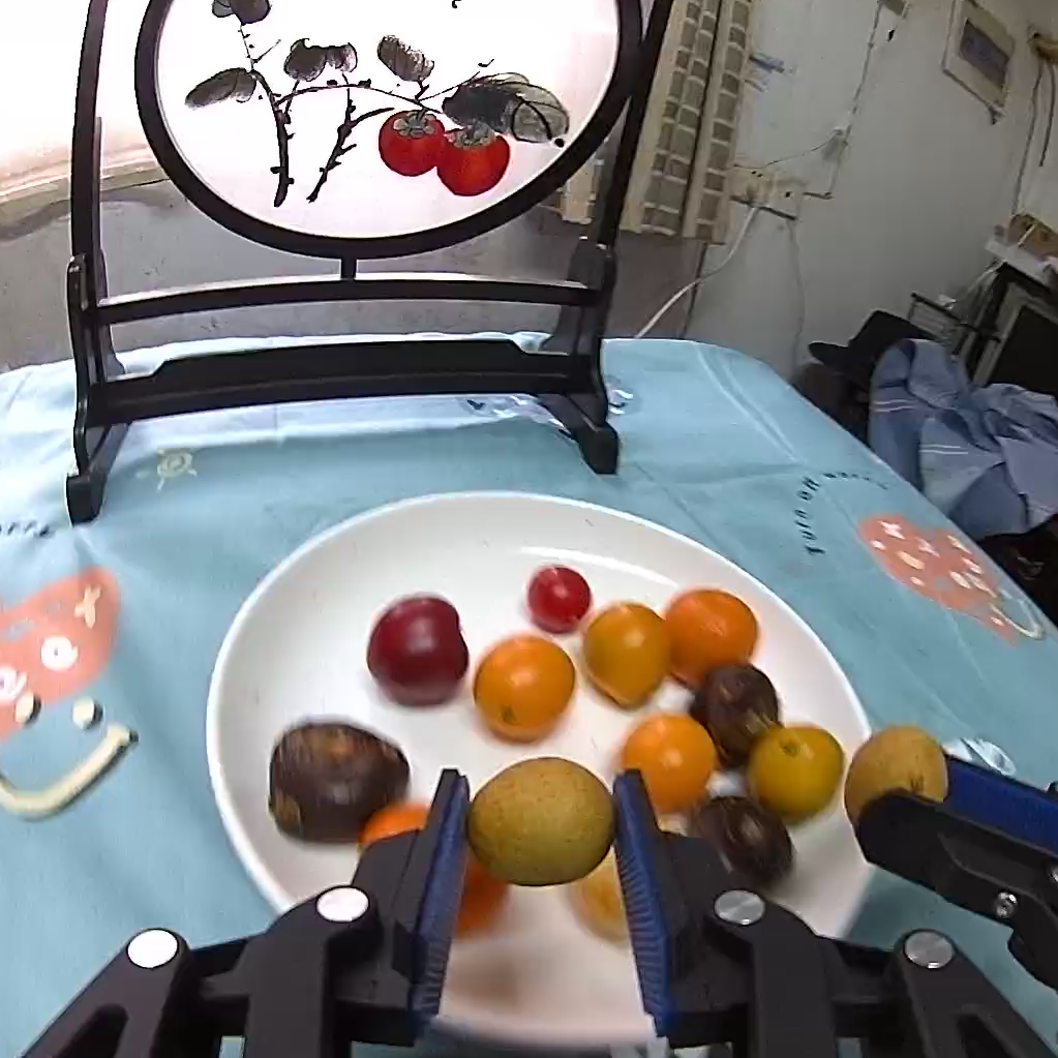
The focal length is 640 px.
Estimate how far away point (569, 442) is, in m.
0.448
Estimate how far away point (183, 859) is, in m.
0.180
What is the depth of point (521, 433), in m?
0.443
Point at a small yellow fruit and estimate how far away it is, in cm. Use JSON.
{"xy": [897, 759], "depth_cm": 12.3}
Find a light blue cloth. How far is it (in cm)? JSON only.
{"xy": [994, 455], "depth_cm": 84.8}
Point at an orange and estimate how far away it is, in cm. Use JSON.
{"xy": [523, 679], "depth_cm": 22.4}
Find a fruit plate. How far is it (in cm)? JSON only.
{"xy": [535, 978], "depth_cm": 17.2}
